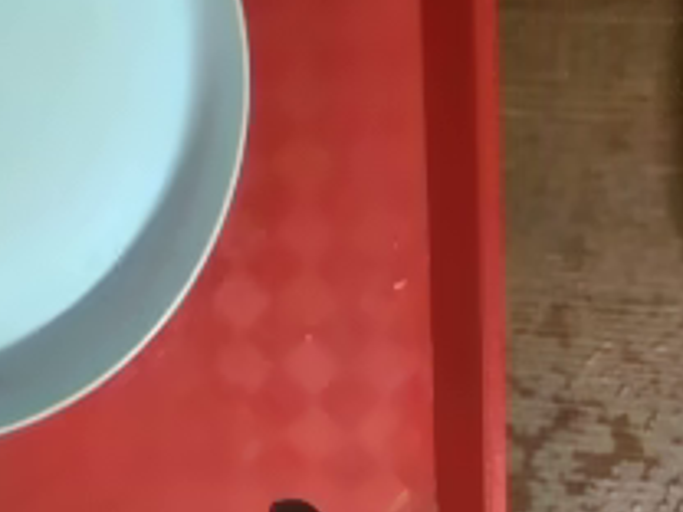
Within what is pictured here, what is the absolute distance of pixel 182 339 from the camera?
0.930 ft

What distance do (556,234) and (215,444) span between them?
4.00 inches

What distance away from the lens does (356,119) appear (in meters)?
0.281

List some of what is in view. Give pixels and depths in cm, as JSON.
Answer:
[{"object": "red tray", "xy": [362, 428], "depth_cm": 29.0}]

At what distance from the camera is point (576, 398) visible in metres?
0.294

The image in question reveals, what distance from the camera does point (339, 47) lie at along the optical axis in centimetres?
27.8

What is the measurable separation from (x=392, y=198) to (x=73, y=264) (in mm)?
84

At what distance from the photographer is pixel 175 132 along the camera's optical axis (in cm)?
27.5

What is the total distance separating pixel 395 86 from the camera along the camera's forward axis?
280 mm

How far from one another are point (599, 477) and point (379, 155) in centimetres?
9.7

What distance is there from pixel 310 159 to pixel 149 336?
0.202 feet

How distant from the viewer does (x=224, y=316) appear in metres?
0.284

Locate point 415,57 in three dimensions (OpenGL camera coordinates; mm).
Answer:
(18, 50, -280)

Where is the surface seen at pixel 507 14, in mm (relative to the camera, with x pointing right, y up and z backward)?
(40, 61, -281)

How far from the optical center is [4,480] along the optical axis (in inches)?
11.19
